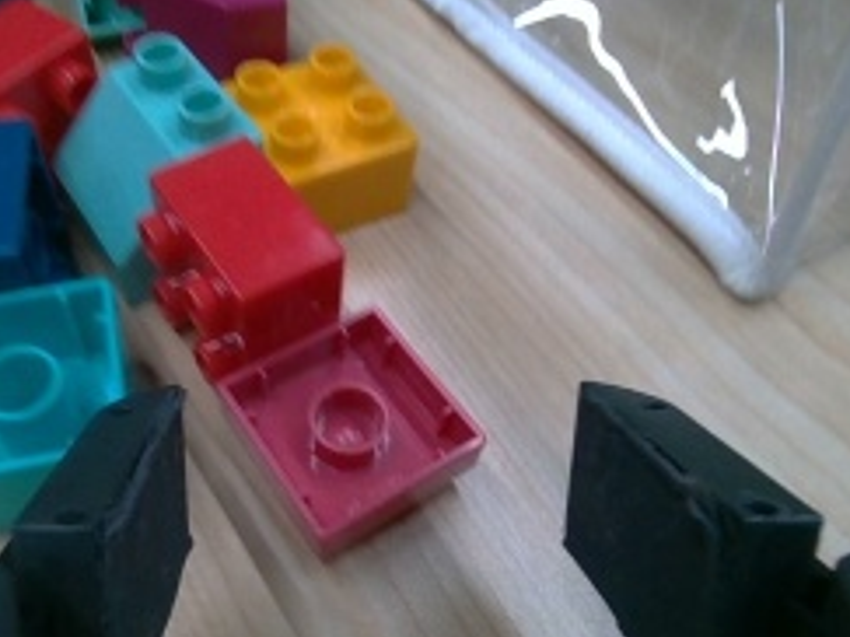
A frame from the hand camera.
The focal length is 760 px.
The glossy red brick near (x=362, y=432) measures 2.9 centimeters across.
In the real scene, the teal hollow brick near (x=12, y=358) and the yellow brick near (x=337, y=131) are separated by 7.6 centimeters, point to point.
